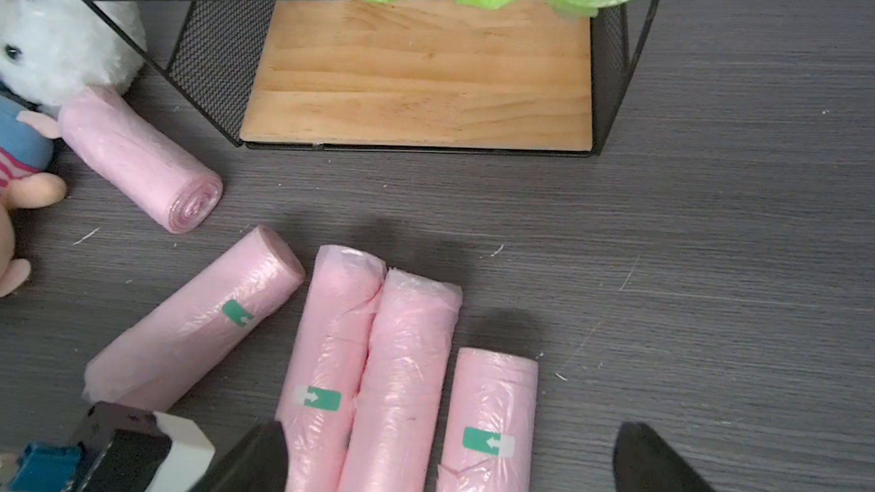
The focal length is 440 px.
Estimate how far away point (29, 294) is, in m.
0.355
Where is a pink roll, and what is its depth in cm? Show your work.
Pixel: (159, 358)
Edges: (166, 299), (220, 359)
Size in the image = sqrt((220 - 166)^2 + (359 - 299)^2) = 81 px
Physical size: about 5.3 cm
Distance = focal length * physical size / size in the image = 440 * 5.3 / 81 = 28.8 cm
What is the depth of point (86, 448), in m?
0.181
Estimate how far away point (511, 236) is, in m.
0.319
